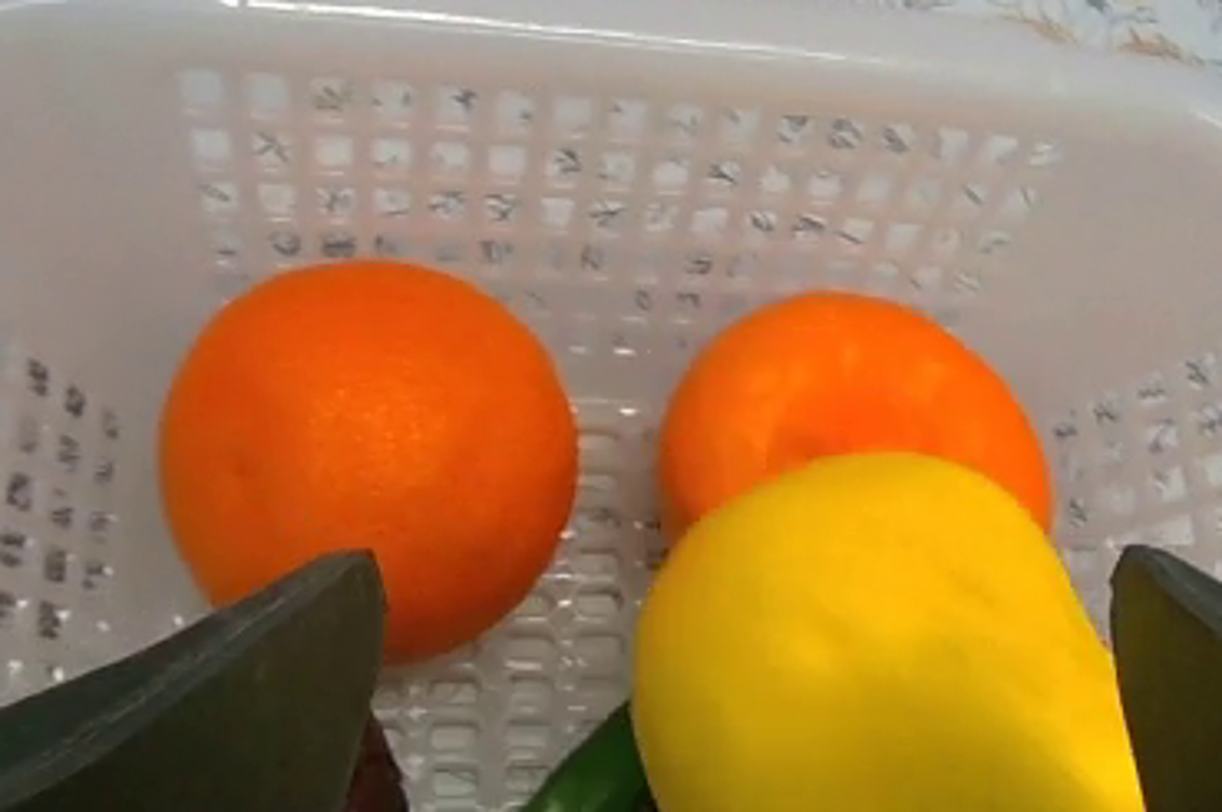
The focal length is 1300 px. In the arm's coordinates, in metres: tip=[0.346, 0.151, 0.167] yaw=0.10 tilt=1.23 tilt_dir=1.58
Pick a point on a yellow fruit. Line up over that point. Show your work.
Yellow fruit: at (880, 731)
Where the gripper would land: (667, 653)
Offset right in the picture ≈ 0.027 m
Offset up in the picture ≈ -0.013 m
Picture right, in the arm's axes = (cos(yaw), sin(yaw)) = (cos(0.10), sin(0.10)) = (0.995, 0.100)
Picture up, in the arm's axes = (-sin(yaw), cos(yaw)) = (-0.100, 0.995)
Move = offset right × picture right + offset up × picture up = 0.027 × (0.995, 0.100) + (-0.013) × (-0.100, 0.995) = (0.028, -0.010) m
Goal = tip + move = (0.346, 0.151) + (0.028, -0.010) = (0.374, 0.141) m
Length of the move = √(0.028² + (-0.010)²) = 0.030 m
Lined up to begin with (within 0.02 m)? 0.030 ≥ 0.02, so no
